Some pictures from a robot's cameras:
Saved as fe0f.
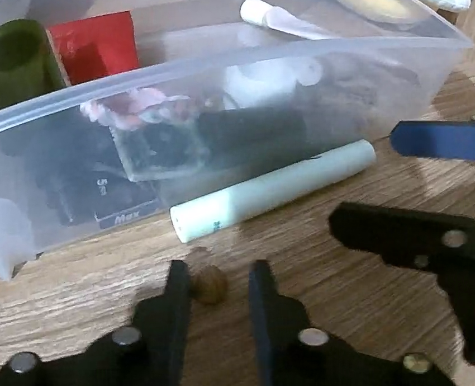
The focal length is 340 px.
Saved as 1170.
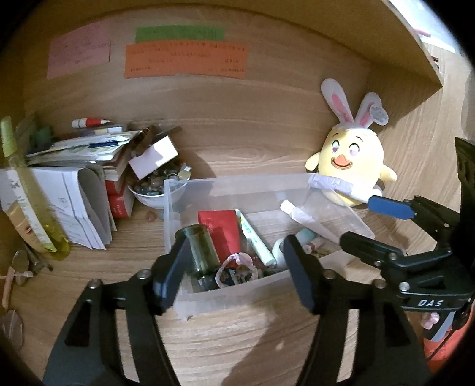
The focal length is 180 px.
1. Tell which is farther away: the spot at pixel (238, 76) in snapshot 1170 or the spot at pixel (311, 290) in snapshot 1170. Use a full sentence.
Of the spot at pixel (238, 76) in snapshot 1170 and the spot at pixel (311, 290) in snapshot 1170, the one farther from the camera is the spot at pixel (238, 76) in snapshot 1170.
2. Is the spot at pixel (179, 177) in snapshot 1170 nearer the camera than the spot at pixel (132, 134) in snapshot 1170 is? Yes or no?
no
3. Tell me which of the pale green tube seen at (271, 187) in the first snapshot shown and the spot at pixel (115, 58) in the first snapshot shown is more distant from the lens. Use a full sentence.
Depth comparison of the pale green tube seen at (271, 187) in the first snapshot shown and the spot at pixel (115, 58) in the first snapshot shown: the farther is the spot at pixel (115, 58) in the first snapshot shown.
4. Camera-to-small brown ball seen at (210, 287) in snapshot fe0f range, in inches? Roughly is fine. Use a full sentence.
The small brown ball seen at (210, 287) in snapshot fe0f sits 5 inches from the camera.
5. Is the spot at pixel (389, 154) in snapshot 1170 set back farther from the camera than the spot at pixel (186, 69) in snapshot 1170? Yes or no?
yes
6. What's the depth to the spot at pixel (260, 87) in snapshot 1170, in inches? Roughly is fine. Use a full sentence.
From where the picture was taken, the spot at pixel (260, 87) in snapshot 1170 is about 12 inches away.
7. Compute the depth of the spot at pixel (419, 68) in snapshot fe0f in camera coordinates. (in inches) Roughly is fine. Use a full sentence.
The spot at pixel (419, 68) in snapshot fe0f is at a depth of 6 inches.
